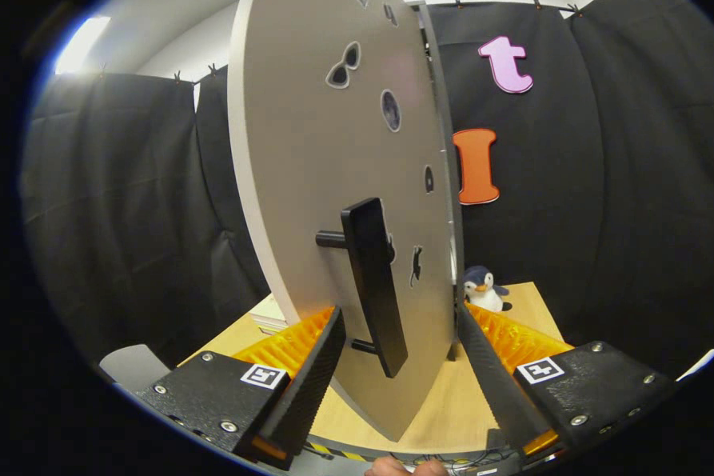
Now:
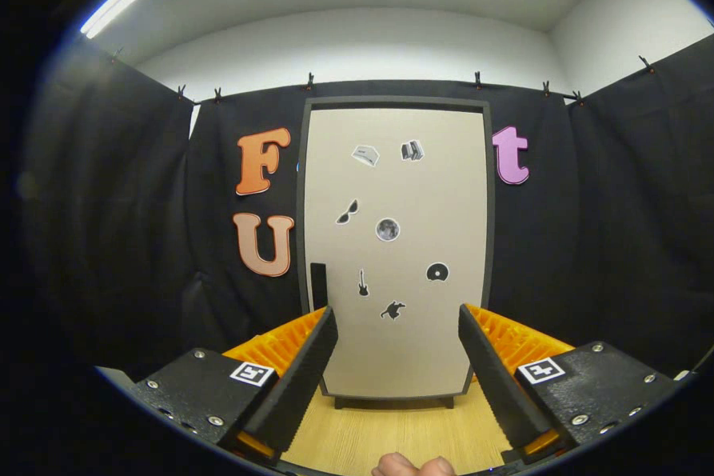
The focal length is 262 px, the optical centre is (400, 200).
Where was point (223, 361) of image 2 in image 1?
on the gripper
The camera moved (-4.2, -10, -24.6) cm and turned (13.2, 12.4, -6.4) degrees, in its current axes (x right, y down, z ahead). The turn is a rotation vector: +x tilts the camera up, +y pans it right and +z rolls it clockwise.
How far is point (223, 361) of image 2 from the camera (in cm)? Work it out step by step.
Match in image 1: it moves with the camera, so can't triangulate
Estimated depth ≈ 6.5 cm
